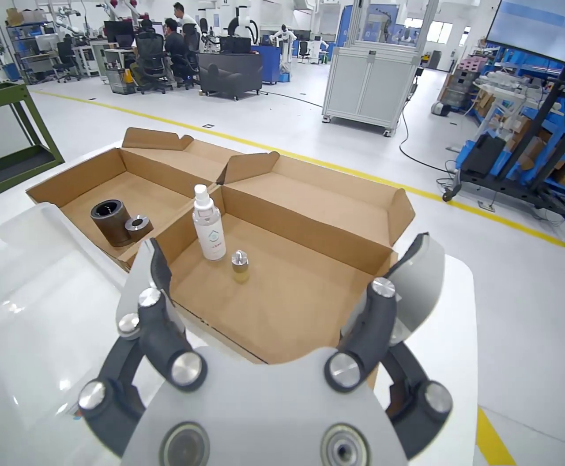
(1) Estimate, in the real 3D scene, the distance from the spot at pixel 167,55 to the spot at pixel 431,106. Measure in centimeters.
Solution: 476.0 cm
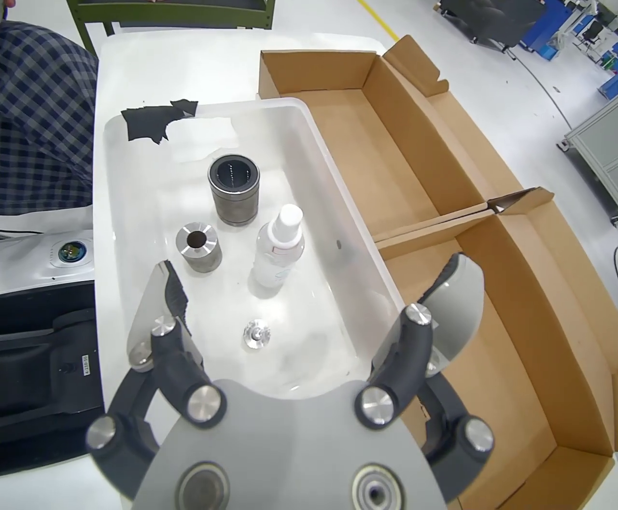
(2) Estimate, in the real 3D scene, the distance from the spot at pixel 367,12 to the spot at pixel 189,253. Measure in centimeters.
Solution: 285.2 cm
